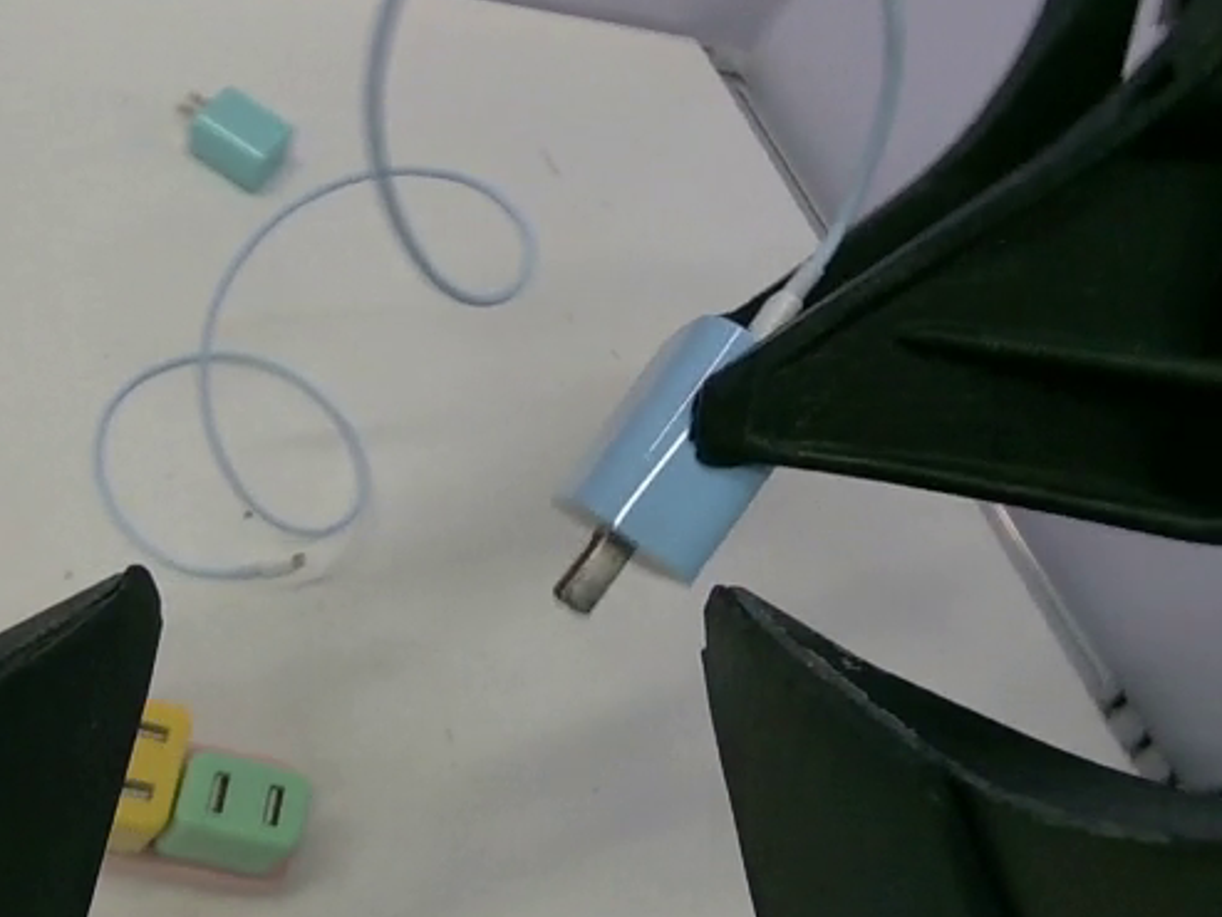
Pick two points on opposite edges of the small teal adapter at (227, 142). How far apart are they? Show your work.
Physical size ≈ 4.5 cm
Opposite edges: (211, 167), (257, 99)
Size in the image = sqrt((257 - 211)^2 + (167 - 99)^2) = 82 px
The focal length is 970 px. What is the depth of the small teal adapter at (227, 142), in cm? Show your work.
Depth = focal length * physical size / size in the image = 970 * 4.5 / 82 = 53.2 cm
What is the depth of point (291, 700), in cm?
40.0
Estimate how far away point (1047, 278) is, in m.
0.15
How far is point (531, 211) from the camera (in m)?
0.63
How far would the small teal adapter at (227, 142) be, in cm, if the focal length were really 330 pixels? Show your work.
Depth = focal length * physical size / size in the image = 330 * 4.5 / 82 = 18.1 cm
